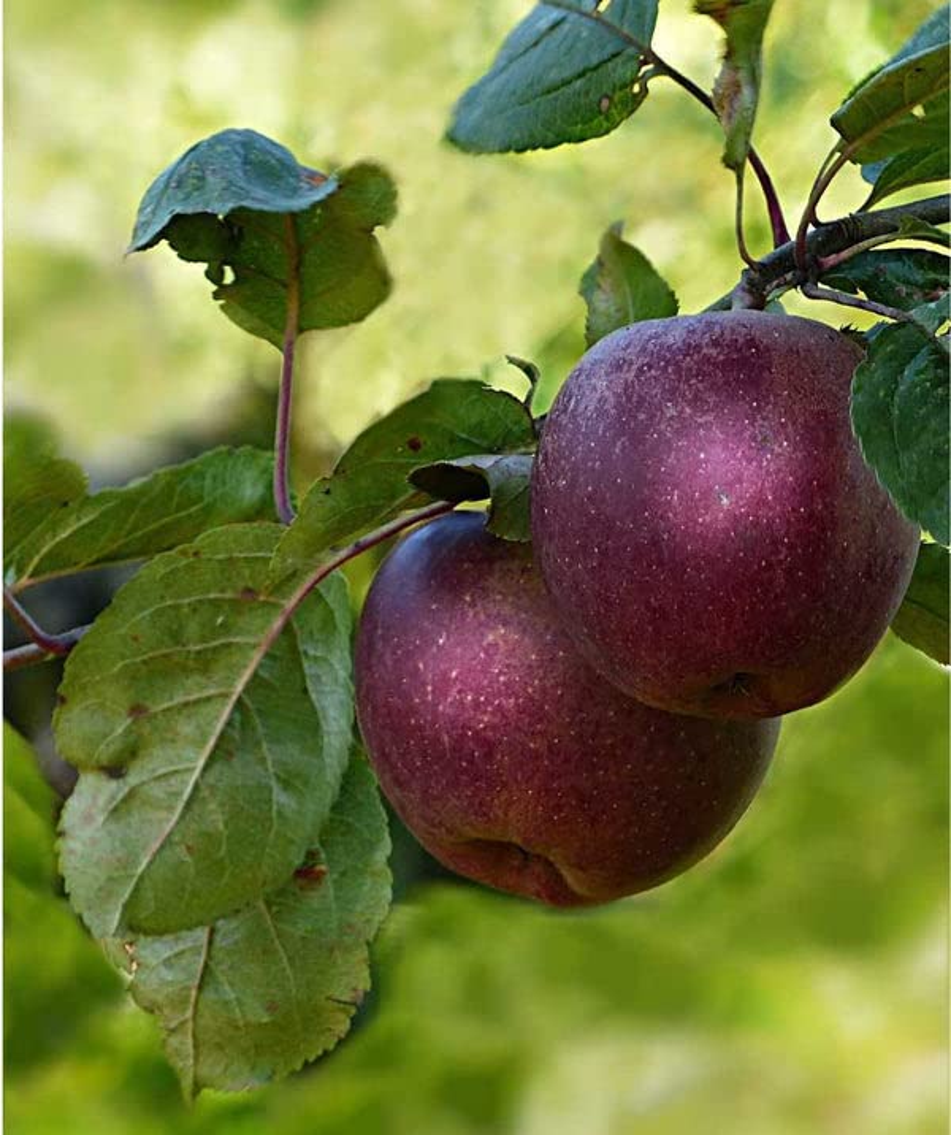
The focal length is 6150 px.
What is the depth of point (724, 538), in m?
1.074
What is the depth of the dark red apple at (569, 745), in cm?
112.8
